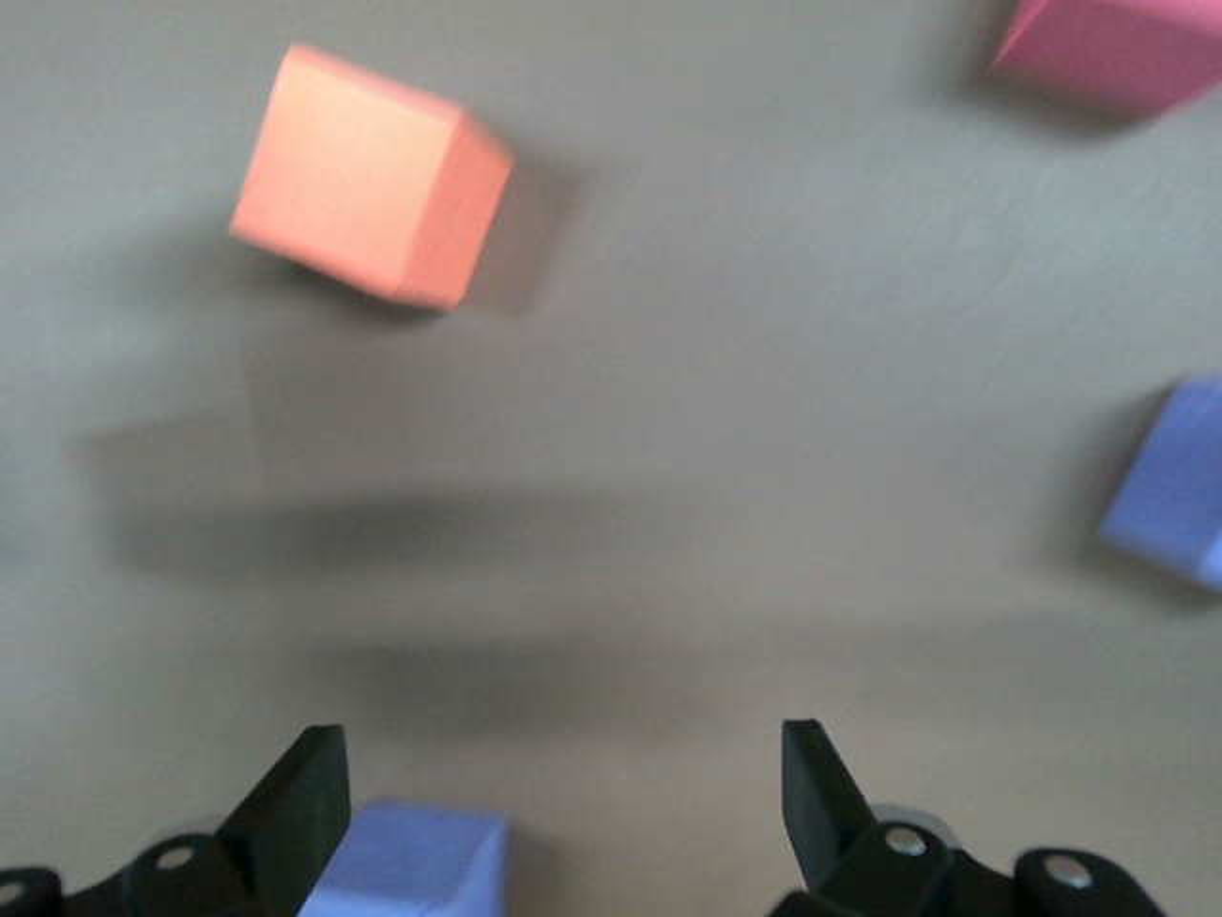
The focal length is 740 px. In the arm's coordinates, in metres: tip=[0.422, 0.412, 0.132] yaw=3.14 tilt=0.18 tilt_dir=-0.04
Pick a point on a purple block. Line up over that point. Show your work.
Purple block: at (1165, 516)
Going straight down, the gripper lands at: (644, 574)
Gap right in the picture ≈ 0.173 m
Gap up in the picture ≈ 0.031 m
Picture right, in the arm's axes = (cos(yaw), sin(yaw)) = (cos(3.14), sin(3.14)) = (-1.000, 0.002)
Picture up, in the arm's axes = (-sin(yaw), cos(yaw)) = (-0.002, -1.000)
Move = gap right × picture right + gap up × picture up = 0.173 × (-1.000, 0.002) + 0.031 × (-0.002, -1.000) = (-0.173, -0.031) m
Target = tip + move = (0.422, 0.412) + (-0.173, -0.031) = (0.249, 0.381) m
Length of the move = √((-0.173)² + (-0.031)²) = 0.176 m
Lined up before the move (within 0.02 m)? 0.176 ≥ 0.02, so no
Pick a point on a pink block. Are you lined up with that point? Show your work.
Pink block: at (1131, 56)
Going straight down, the gripper lands at: (644, 574)
Gap right in the picture ≈ 0.154 m
Gap up in the picture ≈ 0.172 m
Picture right, in the arm's axes = (cos(yaw), sin(yaw)) = (cos(3.14), sin(3.14)) = (-1.000, 0.002)
Picture up, in the arm's axes = (-sin(yaw), cos(yaw)) = (-0.002, -1.000)
Move = gap right × picture right + gap up × picture up = 0.154 × (-1.000, 0.002) + 0.172 × (-0.002, -1.000) = (-0.154, -0.172) m
Target = tip + move = (0.422, 0.412) + (-0.154, -0.172) = (0.268, 0.240) m
Length of the move = √((-0.154)² + (-0.172)²) = 0.231 m
Lined up (within 0.02 m)? 0.231 ≥ 0.02, so no
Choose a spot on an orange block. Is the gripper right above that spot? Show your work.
Orange block: at (375, 180)
Going straight down, the gripper lands at: (644, 574)
Gap right in the picture ≈ -0.077 m
Gap up in the picture ≈ 0.141 m
Picture right, in the arm's axes = (cos(yaw), sin(yaw)) = (cos(3.14), sin(3.14)) = (-1.000, 0.002)
Picture up, in the arm's axes = (-sin(yaw), cos(yaw)) = (-0.002, -1.000)
Move = gap right × picture right + gap up × picture up = -0.077 × (-1.000, 0.002) + 0.141 × (-0.002, -1.000) = (0.077, -0.141) m
Target = tip + move = (0.422, 0.412) + (0.077, -0.141) = (0.499, 0.271) m
Length of the move = √(0.077² + (-0.141)²) = 0.161 m
Lined up (within 0.02 m)? 0.161 ≥ 0.02, so no
